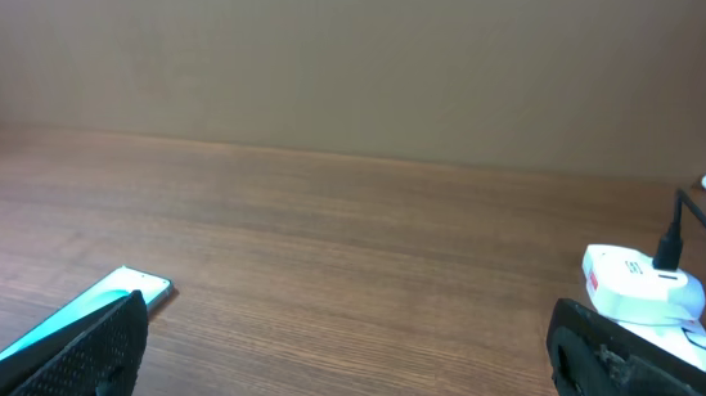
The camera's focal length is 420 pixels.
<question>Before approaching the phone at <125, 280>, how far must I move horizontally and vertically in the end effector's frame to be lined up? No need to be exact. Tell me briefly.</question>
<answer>You'd move 20 centimetres to the left and 18 centimetres down.</answer>
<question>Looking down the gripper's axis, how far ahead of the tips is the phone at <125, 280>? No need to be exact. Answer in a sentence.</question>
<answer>The phone at <125, 280> lies ahead of the gripper tips, along the gripper axis, by 23 centimetres.</answer>
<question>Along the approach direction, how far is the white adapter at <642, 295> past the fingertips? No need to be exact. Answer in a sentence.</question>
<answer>The gripper's remaining advance to be level with the white adapter at <642, 295> is 16 centimetres.</answer>
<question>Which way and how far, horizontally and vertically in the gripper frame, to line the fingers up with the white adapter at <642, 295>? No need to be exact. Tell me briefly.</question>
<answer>Move 21 centimetres to the right and 13 centimetres down.</answer>
